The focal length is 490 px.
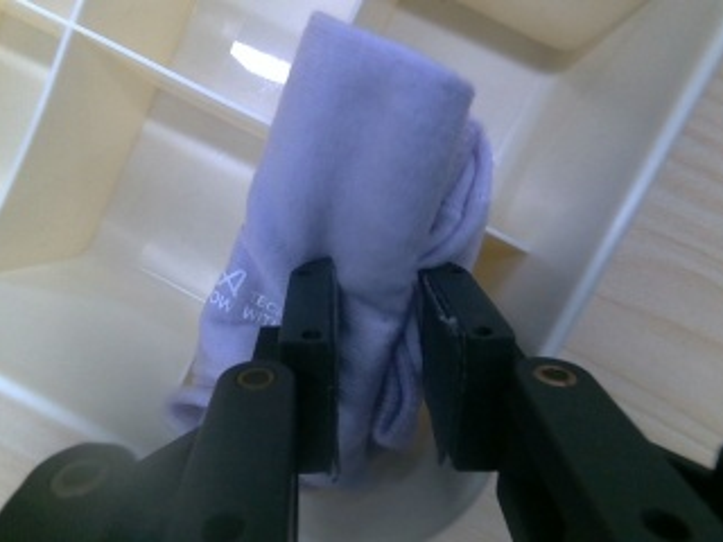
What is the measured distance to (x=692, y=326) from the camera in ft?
0.524

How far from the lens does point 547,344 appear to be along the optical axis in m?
0.072

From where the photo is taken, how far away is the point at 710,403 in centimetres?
16.2

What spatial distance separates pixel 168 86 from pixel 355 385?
0.106 m

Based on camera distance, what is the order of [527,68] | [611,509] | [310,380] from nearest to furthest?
[611,509], [310,380], [527,68]

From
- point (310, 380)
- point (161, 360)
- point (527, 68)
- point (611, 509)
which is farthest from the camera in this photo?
point (527, 68)

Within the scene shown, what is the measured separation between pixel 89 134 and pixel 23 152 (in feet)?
0.077

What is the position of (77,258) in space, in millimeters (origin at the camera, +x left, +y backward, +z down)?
(92, -154, -4)

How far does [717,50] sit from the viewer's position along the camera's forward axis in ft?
0.256

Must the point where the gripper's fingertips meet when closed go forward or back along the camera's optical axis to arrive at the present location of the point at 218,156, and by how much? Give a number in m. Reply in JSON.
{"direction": "forward", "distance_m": 0.043}

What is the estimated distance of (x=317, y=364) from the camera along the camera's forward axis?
7.2 centimetres

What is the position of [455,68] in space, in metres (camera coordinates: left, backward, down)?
(-0.028, -0.152, -0.062)

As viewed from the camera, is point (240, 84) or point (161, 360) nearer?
point (161, 360)

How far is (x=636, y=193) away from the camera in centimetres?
8.0

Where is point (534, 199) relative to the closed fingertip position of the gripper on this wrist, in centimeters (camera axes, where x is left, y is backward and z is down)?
(-4.1, -1.1, -2.4)

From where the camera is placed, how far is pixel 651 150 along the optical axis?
0.262 feet

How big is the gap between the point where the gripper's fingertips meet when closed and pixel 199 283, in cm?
7.3

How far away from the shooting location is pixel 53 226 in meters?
0.135

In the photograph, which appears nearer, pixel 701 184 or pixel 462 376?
pixel 462 376

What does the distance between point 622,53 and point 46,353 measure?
5.58 inches

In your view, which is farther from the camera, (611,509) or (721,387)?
(721,387)

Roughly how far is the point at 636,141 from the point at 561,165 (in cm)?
3.1

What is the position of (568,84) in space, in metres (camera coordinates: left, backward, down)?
(-0.058, -0.142, -0.053)

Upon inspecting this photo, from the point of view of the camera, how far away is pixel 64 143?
12.2cm

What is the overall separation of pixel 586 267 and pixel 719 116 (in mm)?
110

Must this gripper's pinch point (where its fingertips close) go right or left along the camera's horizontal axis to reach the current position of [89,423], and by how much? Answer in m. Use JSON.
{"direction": "left", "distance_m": 0.051}

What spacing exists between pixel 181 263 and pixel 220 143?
41 mm
